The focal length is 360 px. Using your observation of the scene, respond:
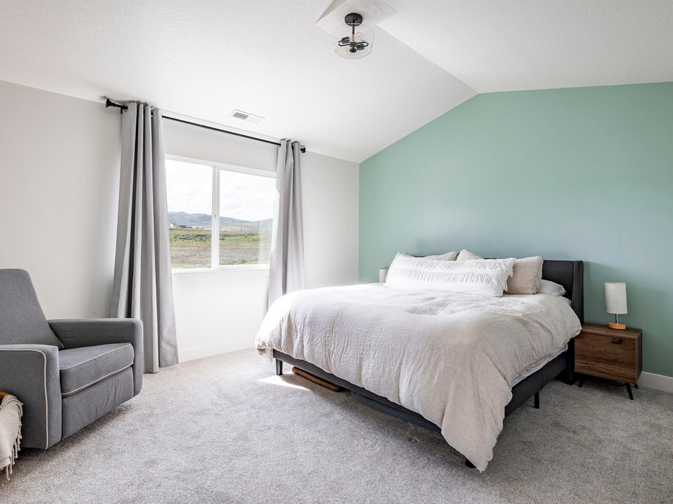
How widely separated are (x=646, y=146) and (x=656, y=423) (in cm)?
203

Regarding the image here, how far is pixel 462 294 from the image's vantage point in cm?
297

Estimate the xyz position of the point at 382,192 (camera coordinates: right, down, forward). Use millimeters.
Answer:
(604, -792, 4782)

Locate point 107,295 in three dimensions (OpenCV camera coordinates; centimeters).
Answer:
(-194, 37, 303)

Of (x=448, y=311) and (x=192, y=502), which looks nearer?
(x=192, y=502)

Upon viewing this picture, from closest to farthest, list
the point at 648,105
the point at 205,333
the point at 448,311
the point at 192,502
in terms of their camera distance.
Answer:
the point at 192,502
the point at 448,311
the point at 648,105
the point at 205,333

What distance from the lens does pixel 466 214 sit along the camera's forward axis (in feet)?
12.9

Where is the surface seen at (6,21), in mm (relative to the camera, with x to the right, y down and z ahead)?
(-1940, -1354, 2093)

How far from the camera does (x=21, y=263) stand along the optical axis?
2650 millimetres

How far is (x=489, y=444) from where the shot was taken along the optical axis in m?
1.60

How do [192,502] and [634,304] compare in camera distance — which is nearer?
[192,502]

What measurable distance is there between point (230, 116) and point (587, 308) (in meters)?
3.67

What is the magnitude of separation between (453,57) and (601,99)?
1317 mm

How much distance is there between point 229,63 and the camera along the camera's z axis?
108 inches

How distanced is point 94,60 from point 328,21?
1648 millimetres

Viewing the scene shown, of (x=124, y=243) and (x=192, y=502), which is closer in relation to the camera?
(x=192, y=502)

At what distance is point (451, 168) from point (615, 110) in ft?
4.88

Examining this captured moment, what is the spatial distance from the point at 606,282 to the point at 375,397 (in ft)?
7.35

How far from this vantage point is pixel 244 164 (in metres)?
3.94

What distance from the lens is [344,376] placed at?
2.21 meters

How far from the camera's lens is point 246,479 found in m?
1.68

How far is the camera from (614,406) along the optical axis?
97.7 inches

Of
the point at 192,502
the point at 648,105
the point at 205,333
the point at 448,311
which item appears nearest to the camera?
the point at 192,502
